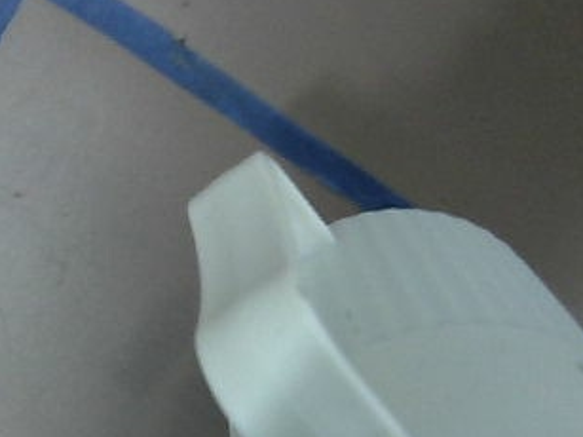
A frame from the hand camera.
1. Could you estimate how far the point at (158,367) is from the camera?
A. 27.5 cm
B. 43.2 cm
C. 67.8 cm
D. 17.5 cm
A
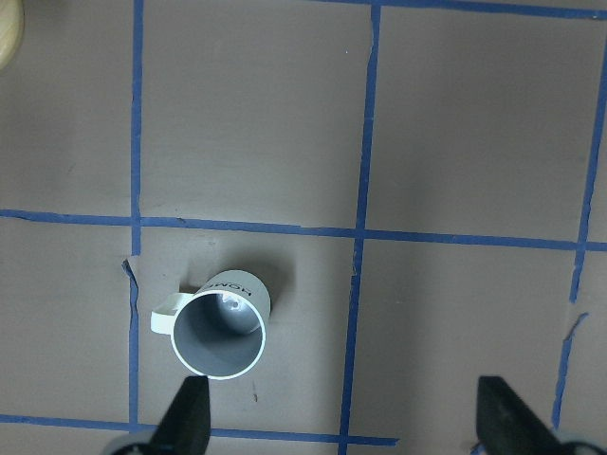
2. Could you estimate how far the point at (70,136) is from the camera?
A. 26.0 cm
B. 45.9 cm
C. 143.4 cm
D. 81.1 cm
B
